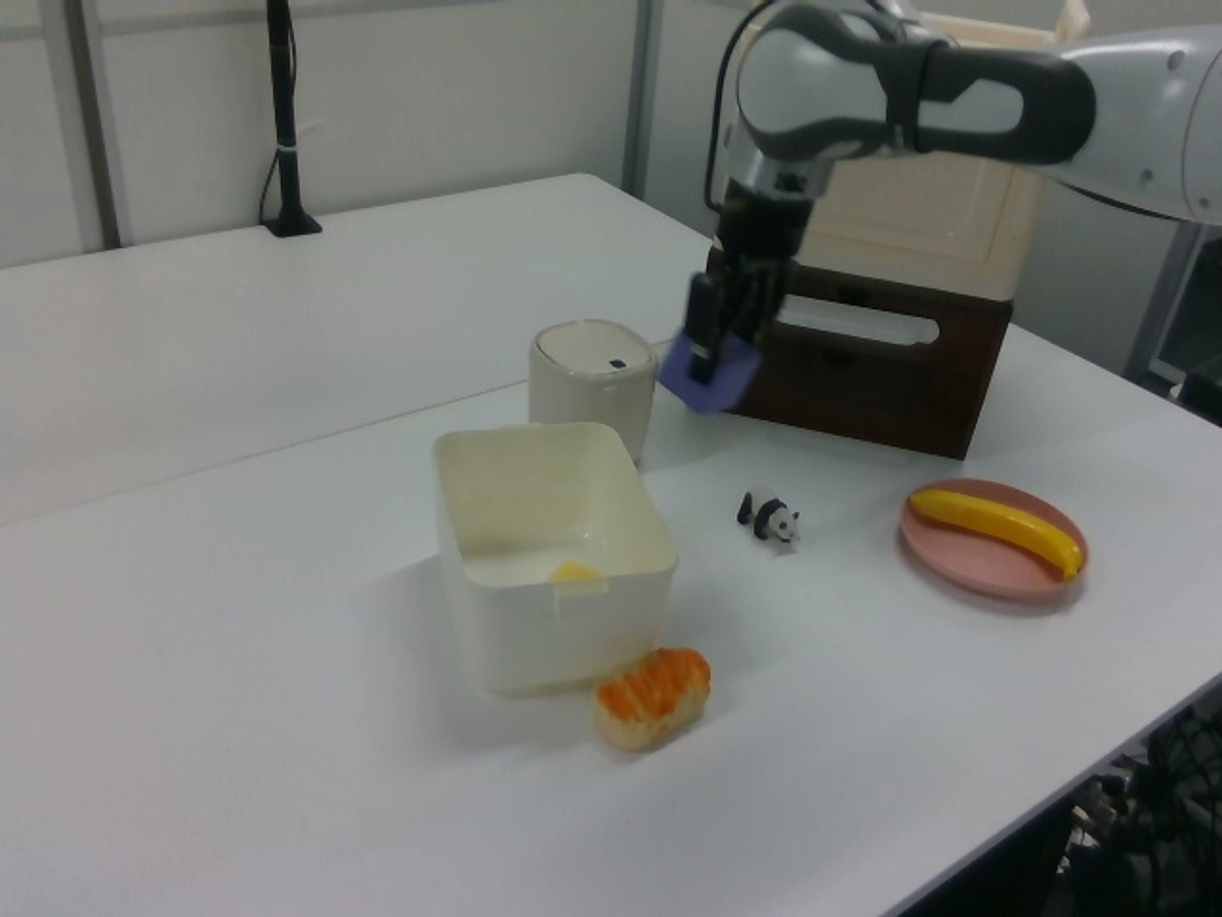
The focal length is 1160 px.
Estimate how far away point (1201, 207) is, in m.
0.649
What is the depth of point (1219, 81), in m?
0.619
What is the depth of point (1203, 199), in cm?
64.3
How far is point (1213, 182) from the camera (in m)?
0.630
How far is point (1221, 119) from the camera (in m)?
0.616
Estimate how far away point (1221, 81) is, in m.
0.618
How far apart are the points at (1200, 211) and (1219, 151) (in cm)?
4.2
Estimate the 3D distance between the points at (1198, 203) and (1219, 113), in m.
0.052
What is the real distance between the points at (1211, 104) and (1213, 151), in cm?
2.5
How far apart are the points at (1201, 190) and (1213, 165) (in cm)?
1.7
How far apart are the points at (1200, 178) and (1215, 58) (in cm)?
6.3
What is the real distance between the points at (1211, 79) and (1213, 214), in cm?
7.3
